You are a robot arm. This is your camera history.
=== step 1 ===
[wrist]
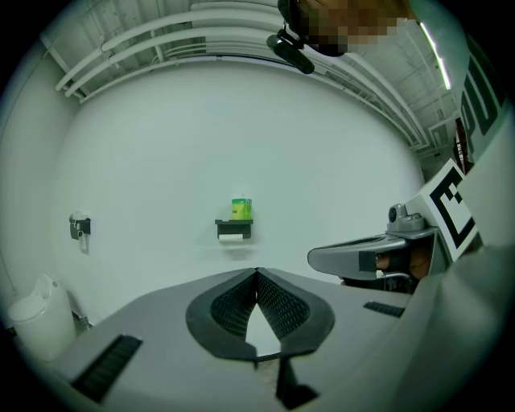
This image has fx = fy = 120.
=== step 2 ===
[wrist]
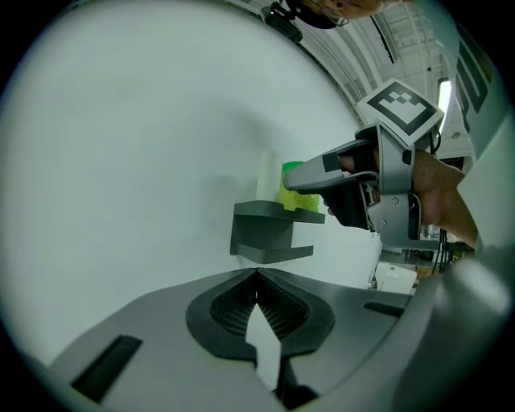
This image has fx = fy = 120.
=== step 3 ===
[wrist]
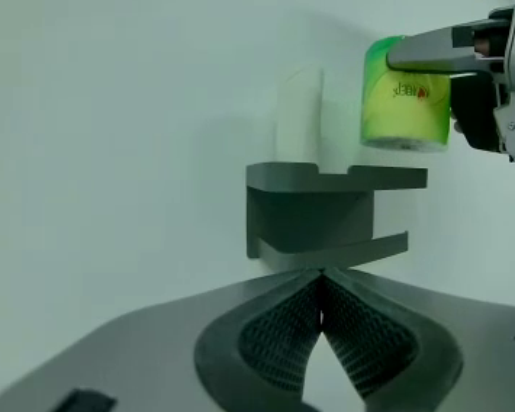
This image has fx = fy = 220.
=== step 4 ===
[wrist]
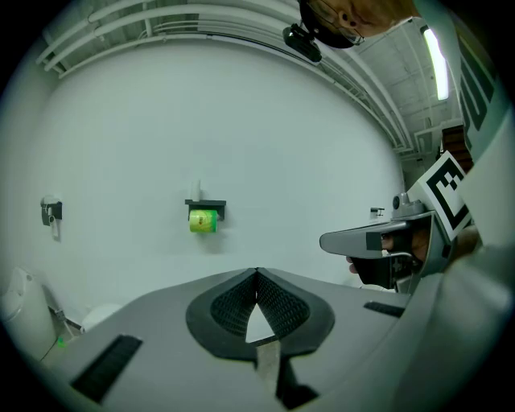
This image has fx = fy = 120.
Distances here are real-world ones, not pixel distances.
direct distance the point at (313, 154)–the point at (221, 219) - 73.6 cm.
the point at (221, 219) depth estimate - 57.4 cm.
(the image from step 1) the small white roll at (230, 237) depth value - 50.5 cm.
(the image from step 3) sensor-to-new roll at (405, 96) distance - 13.3 cm.
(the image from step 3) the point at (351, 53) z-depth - 22.6 cm.
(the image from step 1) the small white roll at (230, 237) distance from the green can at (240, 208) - 13.4 cm.
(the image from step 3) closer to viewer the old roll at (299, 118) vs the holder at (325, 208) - The old roll.
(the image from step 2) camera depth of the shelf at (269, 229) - 26.2 cm.
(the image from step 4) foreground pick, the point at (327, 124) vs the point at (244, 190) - The point at (244, 190).
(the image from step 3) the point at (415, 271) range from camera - 29.7 cm.
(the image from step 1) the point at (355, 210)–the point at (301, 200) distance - 48.9 cm.
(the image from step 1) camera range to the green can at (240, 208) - 53.0 cm.
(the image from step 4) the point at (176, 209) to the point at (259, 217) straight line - 41.0 cm.
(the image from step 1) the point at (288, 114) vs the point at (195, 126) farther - The point at (288, 114).
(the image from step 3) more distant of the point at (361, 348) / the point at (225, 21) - The point at (225, 21).
